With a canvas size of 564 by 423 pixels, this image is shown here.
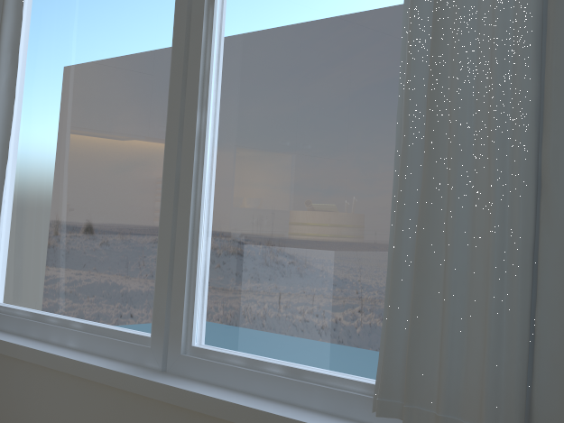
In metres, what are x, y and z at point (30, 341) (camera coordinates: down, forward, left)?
(0.47, 3.09, 0.93)

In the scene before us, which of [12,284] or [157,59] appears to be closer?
[157,59]

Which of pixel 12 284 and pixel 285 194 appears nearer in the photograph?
pixel 285 194

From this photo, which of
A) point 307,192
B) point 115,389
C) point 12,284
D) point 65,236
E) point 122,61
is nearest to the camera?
point 307,192

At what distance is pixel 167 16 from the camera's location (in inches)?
108

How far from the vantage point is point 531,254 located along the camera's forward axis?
1.55 m

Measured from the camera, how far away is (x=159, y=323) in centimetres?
262

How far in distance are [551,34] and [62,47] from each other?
2.23 metres

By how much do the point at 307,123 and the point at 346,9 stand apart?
1.11ft

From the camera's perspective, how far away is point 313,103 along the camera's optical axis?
2234 mm

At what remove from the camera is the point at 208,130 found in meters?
2.54

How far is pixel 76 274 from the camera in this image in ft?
9.97

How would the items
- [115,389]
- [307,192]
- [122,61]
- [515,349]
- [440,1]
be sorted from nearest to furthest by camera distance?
[515,349], [440,1], [307,192], [115,389], [122,61]

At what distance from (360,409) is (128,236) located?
1145 mm

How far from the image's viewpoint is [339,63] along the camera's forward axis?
2169 mm

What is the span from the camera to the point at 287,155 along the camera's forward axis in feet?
7.53

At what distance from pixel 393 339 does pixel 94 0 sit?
77.5 inches

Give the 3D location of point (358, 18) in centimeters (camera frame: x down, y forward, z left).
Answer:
(-52, 213, -21)

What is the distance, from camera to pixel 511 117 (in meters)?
1.58

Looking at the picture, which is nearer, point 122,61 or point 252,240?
point 252,240

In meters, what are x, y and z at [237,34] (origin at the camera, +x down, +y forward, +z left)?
(-0.55, 2.48, 0.14)

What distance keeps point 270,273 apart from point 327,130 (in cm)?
45

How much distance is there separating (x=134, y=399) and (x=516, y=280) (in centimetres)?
145
